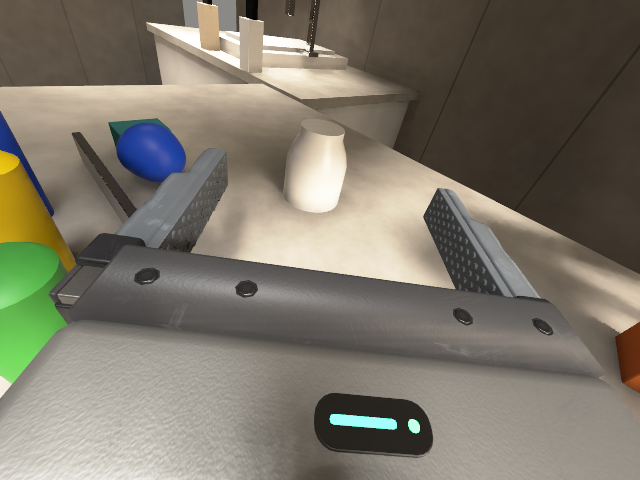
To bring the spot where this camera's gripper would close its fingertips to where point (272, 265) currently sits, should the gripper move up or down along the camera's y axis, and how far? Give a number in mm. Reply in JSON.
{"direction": "down", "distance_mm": 35}

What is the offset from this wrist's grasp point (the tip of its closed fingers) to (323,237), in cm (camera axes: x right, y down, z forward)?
(-0.1, 2.5, 26.9)

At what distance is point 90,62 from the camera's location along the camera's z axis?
2.975m

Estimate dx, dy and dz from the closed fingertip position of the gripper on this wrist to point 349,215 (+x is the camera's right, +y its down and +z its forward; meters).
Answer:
(0.044, -0.013, 0.326)

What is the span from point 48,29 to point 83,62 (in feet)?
1.078

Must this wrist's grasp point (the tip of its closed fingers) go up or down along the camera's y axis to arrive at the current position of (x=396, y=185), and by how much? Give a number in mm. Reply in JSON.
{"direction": "up", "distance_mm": 88}

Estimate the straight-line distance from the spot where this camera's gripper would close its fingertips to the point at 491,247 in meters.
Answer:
0.080

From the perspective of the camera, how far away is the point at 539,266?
0.461 metres

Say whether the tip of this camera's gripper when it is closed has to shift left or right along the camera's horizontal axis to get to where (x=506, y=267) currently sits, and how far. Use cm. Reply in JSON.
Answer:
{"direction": "right", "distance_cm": 6.3}

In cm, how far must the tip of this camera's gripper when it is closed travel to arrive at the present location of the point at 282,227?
27.7

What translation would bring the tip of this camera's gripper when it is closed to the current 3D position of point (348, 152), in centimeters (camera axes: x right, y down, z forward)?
(6.4, -18.8, 53.6)

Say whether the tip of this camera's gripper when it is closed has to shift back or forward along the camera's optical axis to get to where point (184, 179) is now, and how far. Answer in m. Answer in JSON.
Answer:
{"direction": "back", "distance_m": 0.040}

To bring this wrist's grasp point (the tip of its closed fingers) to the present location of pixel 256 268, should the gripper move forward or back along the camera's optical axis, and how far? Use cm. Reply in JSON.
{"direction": "back", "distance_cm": 8.5}

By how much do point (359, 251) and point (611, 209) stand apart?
58.13 inches

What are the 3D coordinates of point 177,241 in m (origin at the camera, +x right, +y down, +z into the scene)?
(-0.048, 0.001, 0.093)

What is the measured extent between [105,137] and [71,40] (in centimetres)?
357.9

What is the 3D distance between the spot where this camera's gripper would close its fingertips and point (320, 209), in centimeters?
31.4

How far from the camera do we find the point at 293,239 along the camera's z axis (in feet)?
1.322

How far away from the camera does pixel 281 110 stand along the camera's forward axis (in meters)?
0.842

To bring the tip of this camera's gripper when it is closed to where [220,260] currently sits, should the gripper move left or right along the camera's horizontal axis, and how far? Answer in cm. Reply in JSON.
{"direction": "left", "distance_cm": 3.0}
